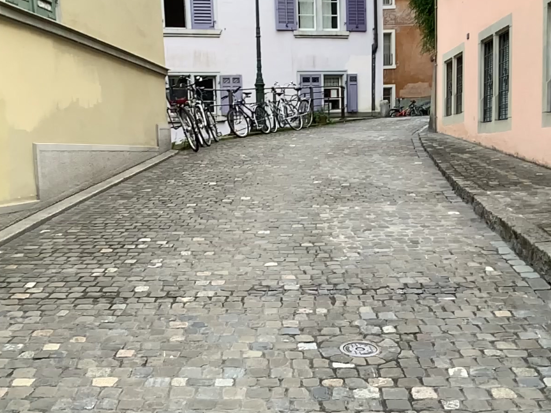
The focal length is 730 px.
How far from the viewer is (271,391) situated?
3053 mm

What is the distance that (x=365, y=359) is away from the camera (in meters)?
3.36

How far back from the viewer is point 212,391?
3.05 meters

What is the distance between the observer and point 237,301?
13.7 feet

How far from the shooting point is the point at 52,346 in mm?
3539

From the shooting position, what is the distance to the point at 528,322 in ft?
12.5

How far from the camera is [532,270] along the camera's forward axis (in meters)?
4.64

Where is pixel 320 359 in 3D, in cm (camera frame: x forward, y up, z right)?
(336, -71, 21)

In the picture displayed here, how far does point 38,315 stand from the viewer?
398cm

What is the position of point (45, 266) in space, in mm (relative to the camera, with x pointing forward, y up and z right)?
(4890, -405, -1554)

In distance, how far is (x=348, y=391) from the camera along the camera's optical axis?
3055 mm
